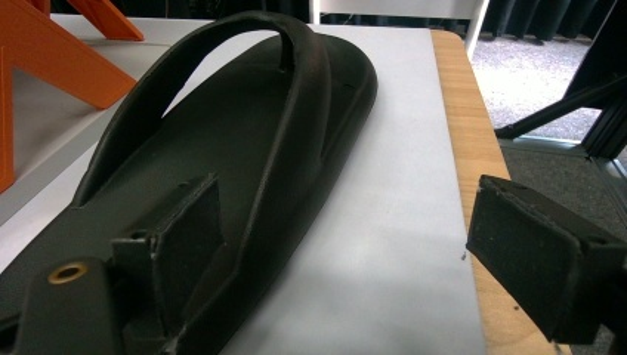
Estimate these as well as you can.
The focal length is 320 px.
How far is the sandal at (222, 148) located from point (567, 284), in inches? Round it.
6
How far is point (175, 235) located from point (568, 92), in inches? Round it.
54
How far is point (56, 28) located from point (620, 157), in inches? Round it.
58
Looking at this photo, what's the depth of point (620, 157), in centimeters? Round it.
108
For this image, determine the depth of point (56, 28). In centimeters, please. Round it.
18
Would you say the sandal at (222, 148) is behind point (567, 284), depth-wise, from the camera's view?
Yes
